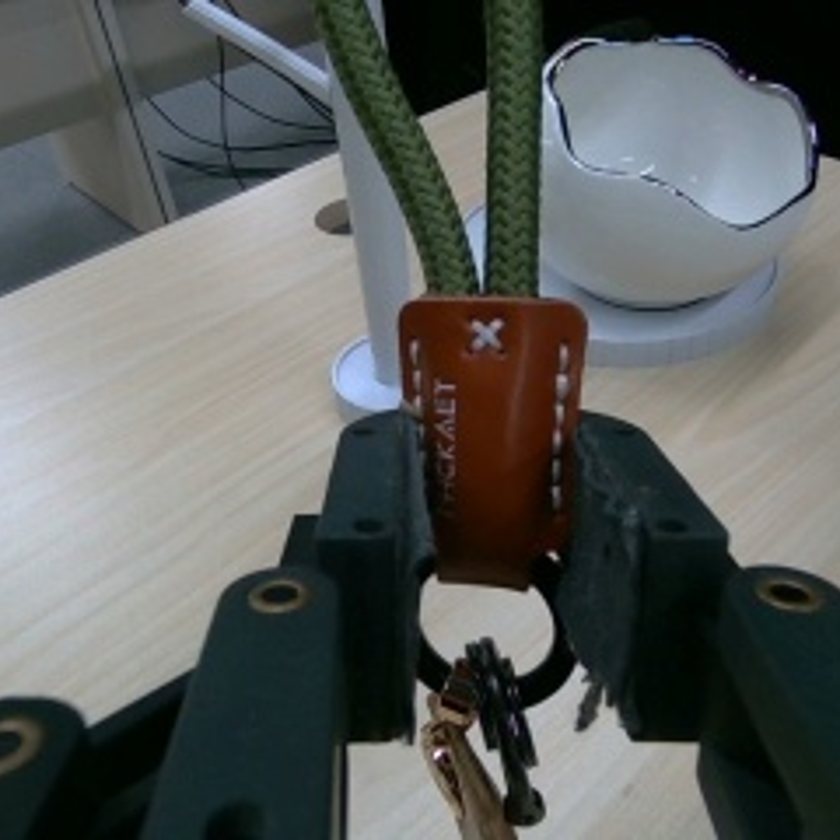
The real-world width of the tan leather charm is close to 0.018 m.
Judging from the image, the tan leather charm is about 0.035 m long.
